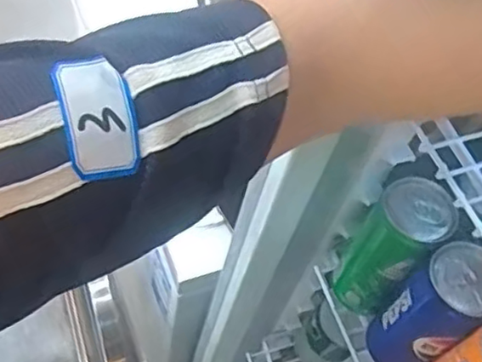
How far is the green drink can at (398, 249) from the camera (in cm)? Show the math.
Edges: (442, 187), (336, 297)
Actual size ≈ 12.3 cm
Size in pixels = √((442 − 336)² + (297 − 187)²) = 153 px
Focal length ≈ 630 px
Distance = focal length × actual size ÷ size in pixels = 630 × 12.3 ÷ 153 = 50.6 cm
